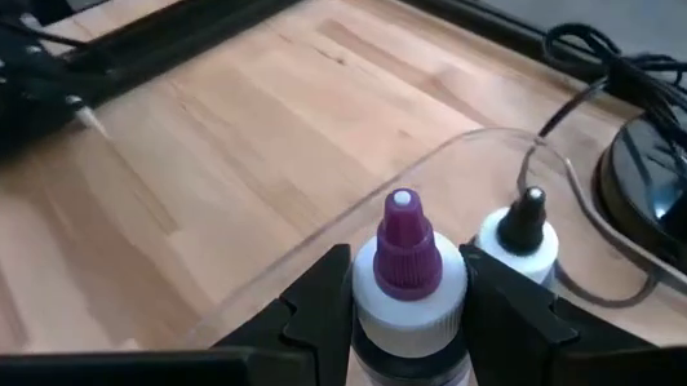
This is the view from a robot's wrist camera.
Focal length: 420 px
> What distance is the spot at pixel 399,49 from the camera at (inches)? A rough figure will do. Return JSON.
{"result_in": 15}
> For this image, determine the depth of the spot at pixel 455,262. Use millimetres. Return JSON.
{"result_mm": 98}
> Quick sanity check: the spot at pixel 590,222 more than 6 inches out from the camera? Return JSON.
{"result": true}
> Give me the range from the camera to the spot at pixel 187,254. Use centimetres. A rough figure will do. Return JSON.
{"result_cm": 27}
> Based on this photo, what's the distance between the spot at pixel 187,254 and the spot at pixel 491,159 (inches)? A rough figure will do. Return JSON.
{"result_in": 8}
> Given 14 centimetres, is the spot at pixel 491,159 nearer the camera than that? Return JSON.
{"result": false}
